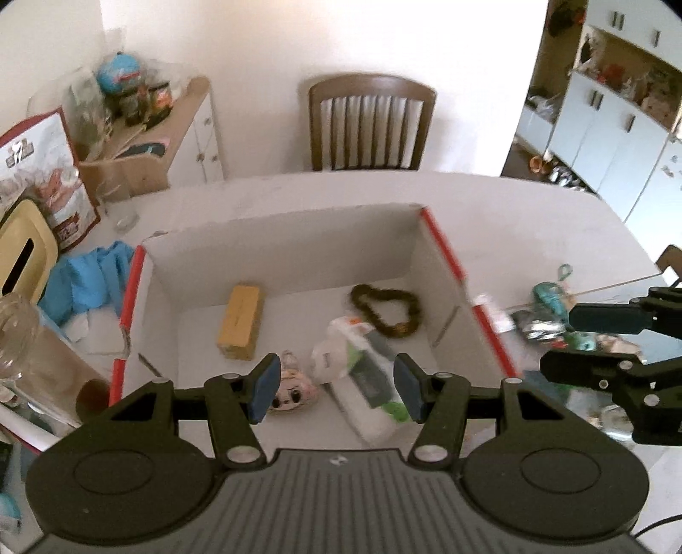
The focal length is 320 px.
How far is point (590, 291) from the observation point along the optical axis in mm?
382

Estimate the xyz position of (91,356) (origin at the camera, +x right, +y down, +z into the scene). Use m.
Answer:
(-0.287, 0.084, 0.284)

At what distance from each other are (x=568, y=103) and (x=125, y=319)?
288.7 centimetres

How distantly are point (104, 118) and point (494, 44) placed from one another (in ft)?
4.349

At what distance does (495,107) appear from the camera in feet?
3.559

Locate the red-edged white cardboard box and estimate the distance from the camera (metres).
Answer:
[443, 256], 0.266 metres

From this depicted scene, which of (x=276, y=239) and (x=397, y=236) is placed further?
(x=397, y=236)

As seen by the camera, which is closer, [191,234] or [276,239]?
[191,234]

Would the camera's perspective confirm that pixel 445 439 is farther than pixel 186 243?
No

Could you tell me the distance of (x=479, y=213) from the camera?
0.474m

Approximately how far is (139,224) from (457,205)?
51.1 cm

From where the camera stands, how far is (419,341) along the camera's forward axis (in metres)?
0.321

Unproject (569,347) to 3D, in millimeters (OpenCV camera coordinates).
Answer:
(278, 76, 303)

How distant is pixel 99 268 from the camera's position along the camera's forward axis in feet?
1.035

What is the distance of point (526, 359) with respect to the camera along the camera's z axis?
31.2 centimetres

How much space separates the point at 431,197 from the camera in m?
0.491

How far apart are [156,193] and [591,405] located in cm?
72.0

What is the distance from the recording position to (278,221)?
11.06 inches
